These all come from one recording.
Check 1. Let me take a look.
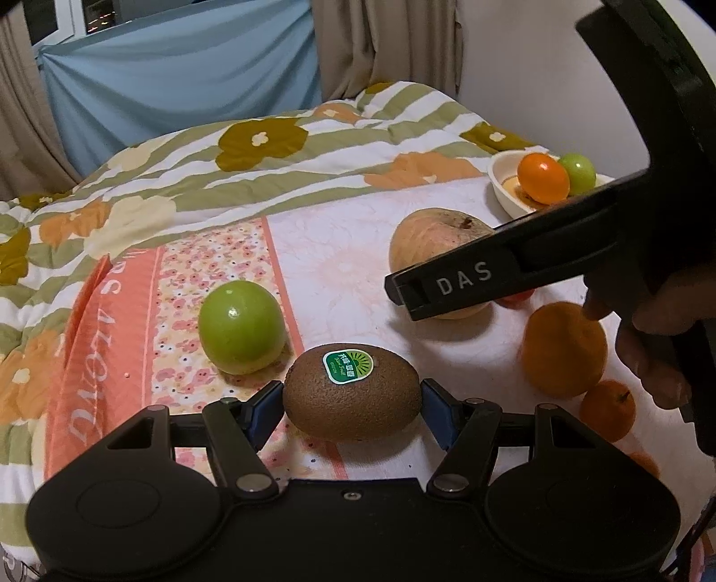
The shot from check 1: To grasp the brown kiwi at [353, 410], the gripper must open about 58 mm.
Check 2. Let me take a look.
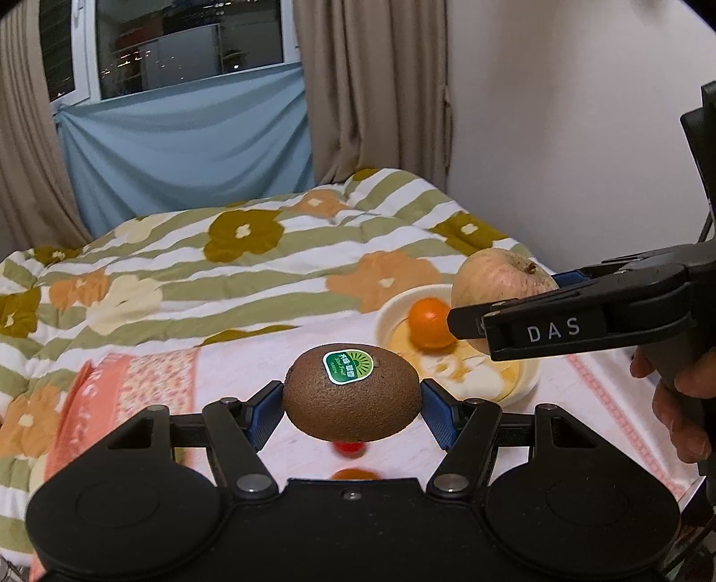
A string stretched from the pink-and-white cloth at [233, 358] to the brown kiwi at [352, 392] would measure 299 mm.
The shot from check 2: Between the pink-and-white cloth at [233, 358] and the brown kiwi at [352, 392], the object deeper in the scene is the pink-and-white cloth.
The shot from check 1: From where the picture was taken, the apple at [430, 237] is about 176 mm away.
